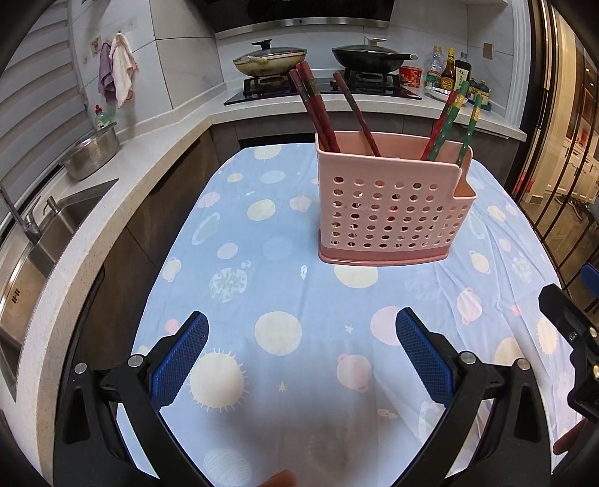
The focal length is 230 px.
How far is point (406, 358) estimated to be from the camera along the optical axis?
19.8cm

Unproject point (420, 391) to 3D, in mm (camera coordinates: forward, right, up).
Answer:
(171, 120, -147)

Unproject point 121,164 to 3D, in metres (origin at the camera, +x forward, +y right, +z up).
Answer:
(0.504, -0.533, 0.235)

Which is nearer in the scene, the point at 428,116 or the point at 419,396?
the point at 419,396

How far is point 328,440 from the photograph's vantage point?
15.2 cm

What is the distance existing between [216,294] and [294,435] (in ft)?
0.610

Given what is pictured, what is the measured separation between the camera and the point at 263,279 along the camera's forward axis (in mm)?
278

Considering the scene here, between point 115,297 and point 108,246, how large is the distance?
0.100 meters

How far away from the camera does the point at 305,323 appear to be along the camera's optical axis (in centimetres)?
23.7

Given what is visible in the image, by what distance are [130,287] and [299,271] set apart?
0.368 meters

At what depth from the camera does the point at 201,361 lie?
0.210 m

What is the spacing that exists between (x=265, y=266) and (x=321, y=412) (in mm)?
187

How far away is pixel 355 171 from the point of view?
19.2cm

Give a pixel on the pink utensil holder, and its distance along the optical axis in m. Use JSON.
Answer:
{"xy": [389, 210], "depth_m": 0.219}

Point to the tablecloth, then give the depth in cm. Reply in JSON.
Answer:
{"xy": [285, 270], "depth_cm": 28.6}

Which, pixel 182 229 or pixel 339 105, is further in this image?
pixel 339 105

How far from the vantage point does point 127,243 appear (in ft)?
1.225

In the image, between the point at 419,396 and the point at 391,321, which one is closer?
the point at 419,396

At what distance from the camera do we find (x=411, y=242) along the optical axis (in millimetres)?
252
